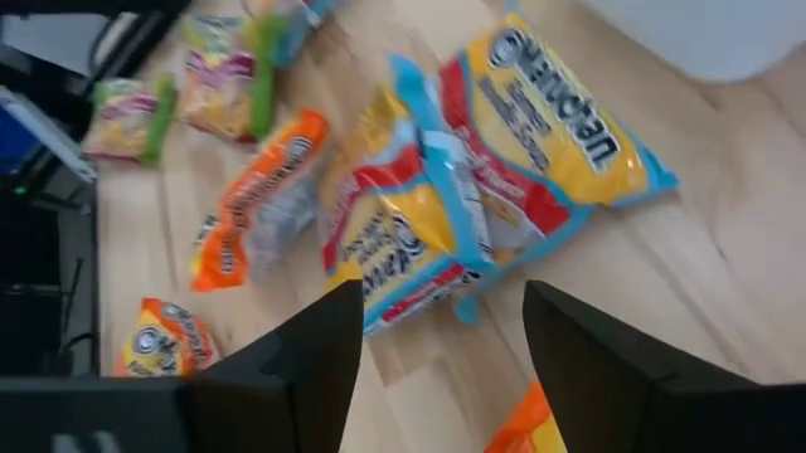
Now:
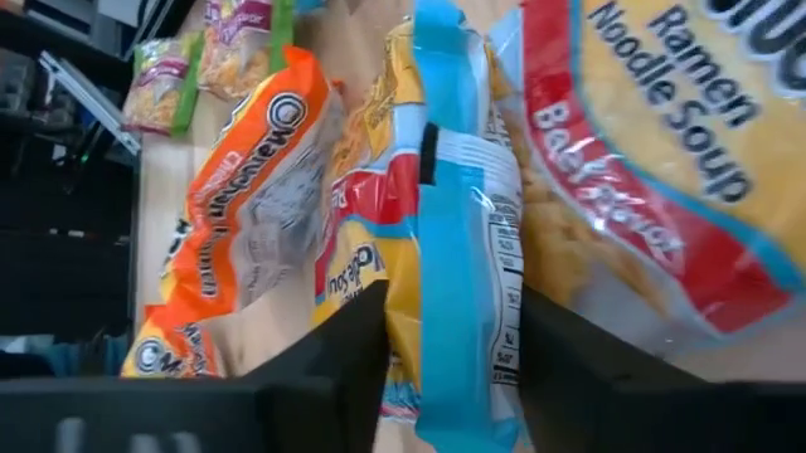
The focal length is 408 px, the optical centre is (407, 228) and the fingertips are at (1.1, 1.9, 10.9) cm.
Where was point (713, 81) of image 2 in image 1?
[533, 115]
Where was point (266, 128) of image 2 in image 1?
[283, 159]
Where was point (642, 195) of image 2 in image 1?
[505, 172]
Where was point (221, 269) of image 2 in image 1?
[237, 253]
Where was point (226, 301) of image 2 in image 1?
[238, 276]
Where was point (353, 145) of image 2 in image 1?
[352, 154]
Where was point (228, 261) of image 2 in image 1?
[242, 248]
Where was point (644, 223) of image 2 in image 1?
[506, 185]
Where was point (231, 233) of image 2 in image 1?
[245, 228]
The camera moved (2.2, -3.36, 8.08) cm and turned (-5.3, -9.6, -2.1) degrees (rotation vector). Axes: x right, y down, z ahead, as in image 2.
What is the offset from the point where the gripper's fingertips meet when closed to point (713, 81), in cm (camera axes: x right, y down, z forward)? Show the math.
Same point in image 1: (533, 115)
Lens distortion: small
Without the rotation = (533, 115) rotated by (5.3, 9.6, 2.1) degrees = (624, 70)
Parallax in x = 624 - 713 = -89 px
Pixels from centre = 624 - 407 = 217 px
Depth = (focal length × move right - pixels from centre × move ahead) / parallax = (408 × 2.2 - 217 × 8.08) / (-89) = (897.6 - 1753.36) / (-89) = -855.76 / (-89) = 9.6 cm
Right of the camera = (x - centre x) × depth / focal length = (713 - 407) × 9.6 / 408 = 7.2 cm
Down from the camera = (y - centre y) × depth / focal length = (81 - 228) × 9.6 / 408 = -3.5 cm
Offset = (right, down, depth) - fingertips = (7.2, -3.5, 9.6) - (1.1, 1.9, 10.9) = (6.1, -5.4, -1.3) cm
Between the fingers? no
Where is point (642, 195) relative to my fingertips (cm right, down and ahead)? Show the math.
Same point in image 1: (505, 172)
Lens distortion: small
Without the rotation = (505, 172) rotated by (5.3, 9.6, 2.1) degrees = (587, 134)
Parallax in y = 134 - 195 = -61 px
Pixels from centre = 134 - 228 = -94 px
Depth = (focal length × move down - pixels from centre × move ahead) / parallax = (408 × (-3.36) - (-94) × 8.08) / (-61) = (-1370.88 - (-759.52)) / (-61) = -611.36 / (-61) = 10.0 cm
Right of the camera = (x - centre x) × depth / focal length = (642 - 407) × 10.0 / 408 = 5.8 cm
Down from the camera = (y - centre y) × depth / focal length = (195 - 228) × 10.0 / 408 = -0.8 cm
Offset = (right, down, depth) - fingertips = (5.8, -0.8, 10.0) - (1.1, 1.9, 10.9) = (4.7, -2.7, -0.9) cm
Between the fingers? no
